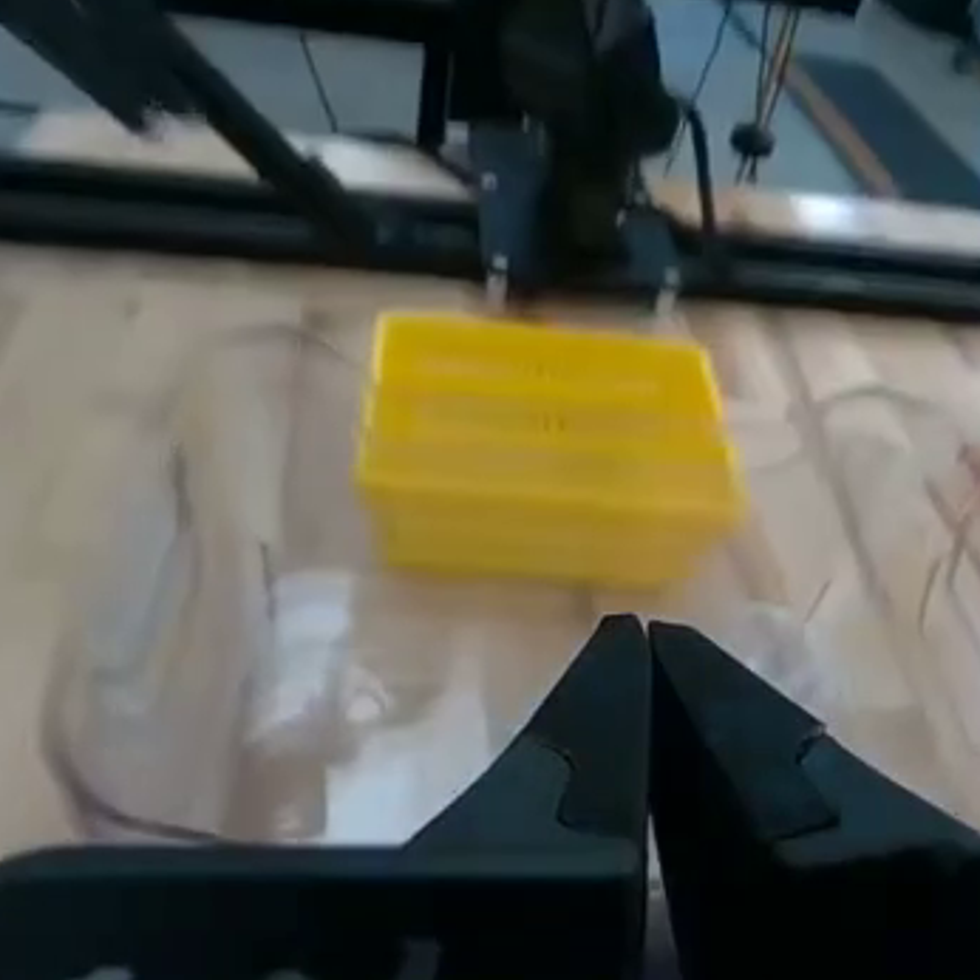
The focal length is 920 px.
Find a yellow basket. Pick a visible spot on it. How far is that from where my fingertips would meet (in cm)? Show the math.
Where the fingertips would meet: at (656, 651), depth ≈ 10.9 cm
Yellow basket: at (548, 443), depth ≈ 40.3 cm
Forward = object depth - fingertip depth = 40.3 - 10.9 = 29.4 cm
Right of the fingertips ≈ -1.9 cm
Down from the fingertips ≈ -4.1 cm
Straight-line distance = √(forward² + right² + down²) = √(29.4² + (-1.9)² + (-4.1)²) = 29.7 cm
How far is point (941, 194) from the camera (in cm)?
317.8
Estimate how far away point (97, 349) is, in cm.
46.2
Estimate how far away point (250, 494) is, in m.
0.41
